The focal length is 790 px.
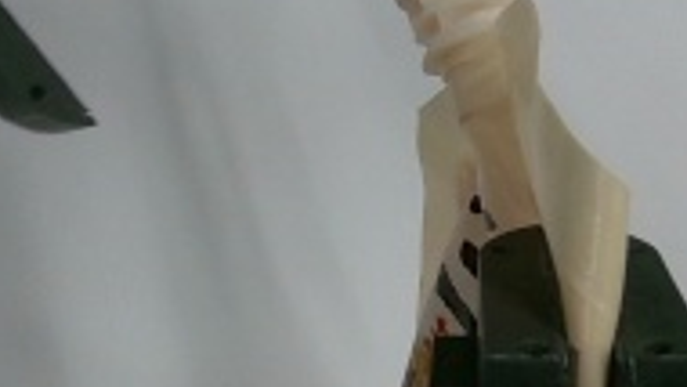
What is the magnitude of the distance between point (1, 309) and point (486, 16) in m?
0.20

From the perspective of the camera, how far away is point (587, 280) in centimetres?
8.3

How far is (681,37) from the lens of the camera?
1.166 feet

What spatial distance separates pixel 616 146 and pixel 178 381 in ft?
0.62

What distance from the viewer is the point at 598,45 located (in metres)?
0.34

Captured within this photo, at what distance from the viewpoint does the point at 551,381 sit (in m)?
0.07

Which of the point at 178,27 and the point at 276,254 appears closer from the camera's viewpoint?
the point at 276,254

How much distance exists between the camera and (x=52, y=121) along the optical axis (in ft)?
0.55

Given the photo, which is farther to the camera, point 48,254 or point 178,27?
point 178,27

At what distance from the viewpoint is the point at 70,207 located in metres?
0.27

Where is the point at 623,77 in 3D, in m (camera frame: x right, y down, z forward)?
(0.123, -0.052, 0.334)

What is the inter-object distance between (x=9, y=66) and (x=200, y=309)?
0.11 metres

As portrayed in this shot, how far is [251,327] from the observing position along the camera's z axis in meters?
0.25

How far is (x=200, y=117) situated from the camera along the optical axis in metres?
0.29

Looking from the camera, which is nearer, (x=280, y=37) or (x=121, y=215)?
(x=121, y=215)

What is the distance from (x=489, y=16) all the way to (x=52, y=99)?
10.2 centimetres

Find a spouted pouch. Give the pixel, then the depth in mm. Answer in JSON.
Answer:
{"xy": [515, 171], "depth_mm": 103}

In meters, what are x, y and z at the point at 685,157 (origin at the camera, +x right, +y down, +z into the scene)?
(0.143, -0.016, 0.311)
